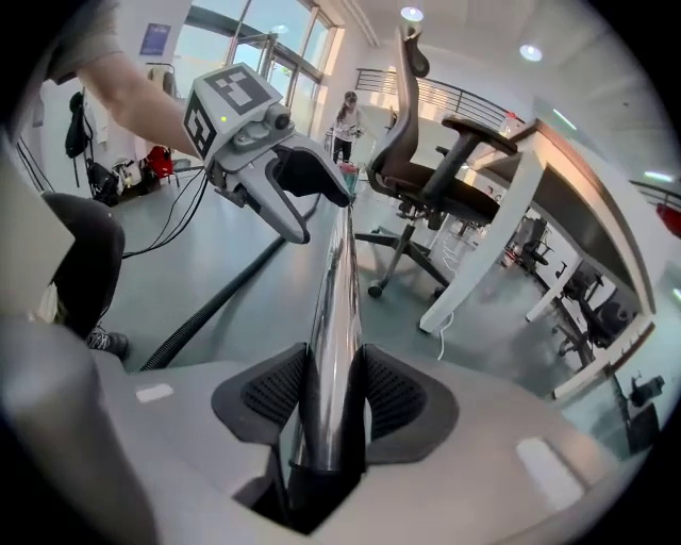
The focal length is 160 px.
Between point x=254, y=282 and point x=453, y=242, the one that comes first in depth is point x=254, y=282.
Between point x=445, y=357 and point x=337, y=185, the one that comes first in depth is point x=337, y=185.
Between point x=283, y=258 and point x=263, y=145, the one that comes first in depth is point x=263, y=145.
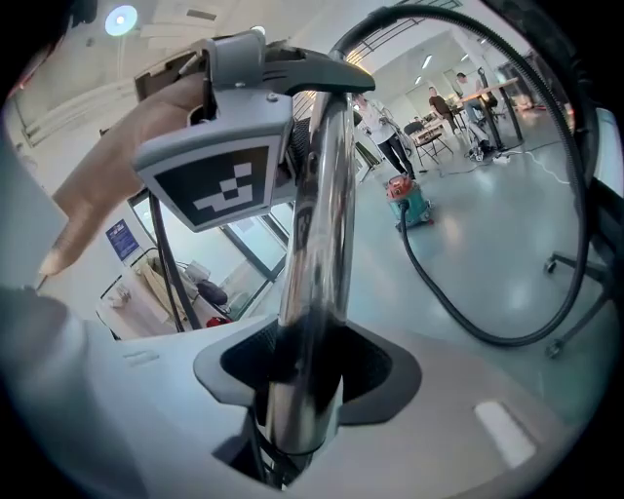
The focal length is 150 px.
Between point x=206, y=302 and point x=377, y=208, the one that comes first in depth is point x=206, y=302.
Between point x=264, y=300 and point x=421, y=194, the one that comes first in depth is point x=421, y=194.
Between point x=174, y=249 and point x=416, y=175, the one that comes first in depth is point x=174, y=249.
